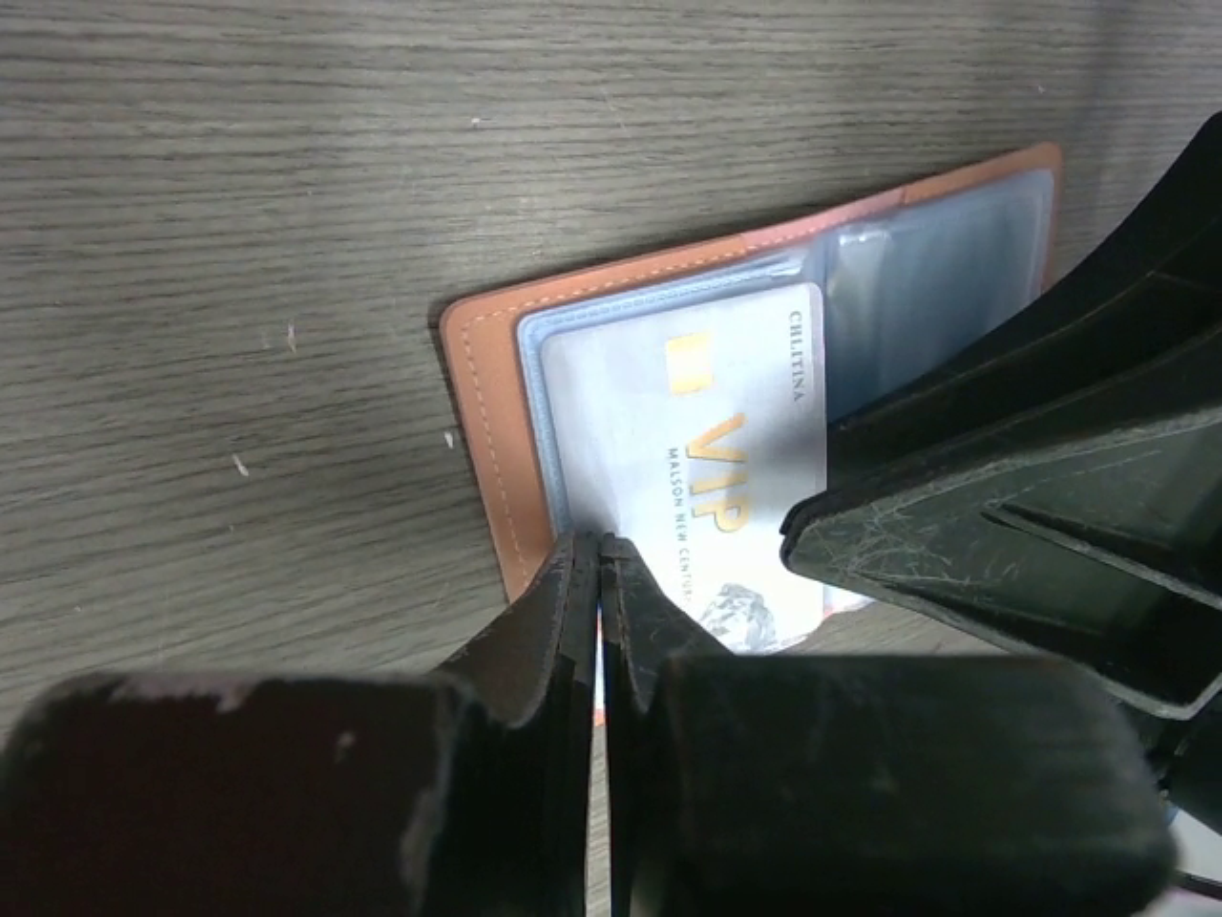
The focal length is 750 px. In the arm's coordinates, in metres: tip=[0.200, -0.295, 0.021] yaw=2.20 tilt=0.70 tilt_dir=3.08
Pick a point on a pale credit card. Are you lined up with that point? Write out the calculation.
Pale credit card: at (690, 419)
Where the gripper would land, going straight down: (576, 537)
Offset right in the image ≈ 0.020 m
Offset up in the image ≈ 0.026 m
Image right, in the arm's axes = (cos(yaw), sin(yaw)) = (cos(2.20), sin(2.20)) = (-0.589, 0.808)
Image up, in the arm's axes = (-sin(yaw), cos(yaw)) = (-0.808, -0.589)
Move = offset right · image right + offset up · image up = 0.020 · (-0.589, 0.808) + 0.026 · (-0.808, -0.589) = (-0.033, 0.001) m
Target = tip + move = (0.200, -0.295) + (-0.033, 0.001) = (0.167, -0.294) m
Length of the move = √((-0.033)² + 0.001²) = 0.033 m
Lined up (within 0.02 m)? 0.033 ≥ 0.02, so no
